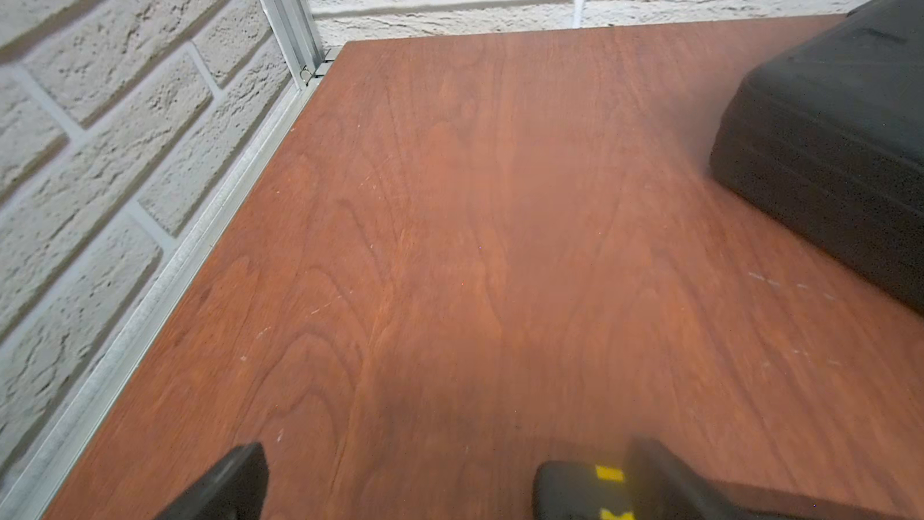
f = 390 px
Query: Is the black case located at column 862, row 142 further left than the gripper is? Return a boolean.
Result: False
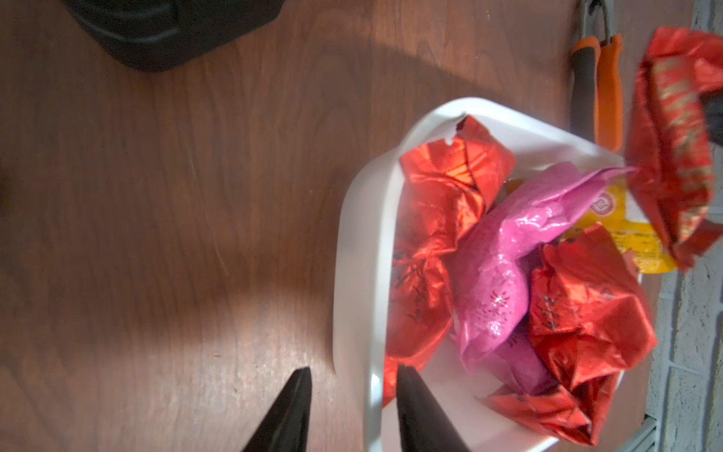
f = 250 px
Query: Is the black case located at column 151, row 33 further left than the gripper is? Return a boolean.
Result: True
